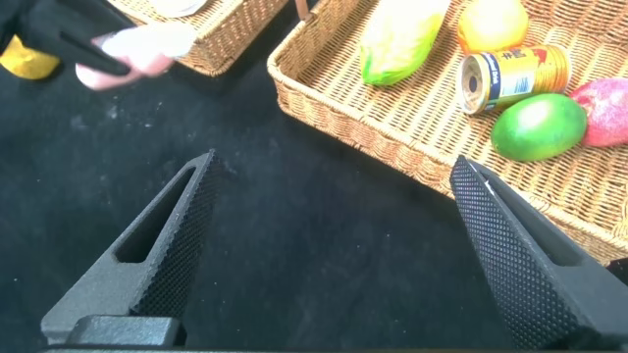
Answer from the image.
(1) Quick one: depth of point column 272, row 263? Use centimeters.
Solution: 33.7 centimeters
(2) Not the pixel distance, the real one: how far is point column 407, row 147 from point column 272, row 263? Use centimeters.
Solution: 18.3 centimeters
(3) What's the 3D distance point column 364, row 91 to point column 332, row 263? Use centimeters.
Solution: 21.9 centimeters
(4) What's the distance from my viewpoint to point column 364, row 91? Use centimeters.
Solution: 40.8 centimeters
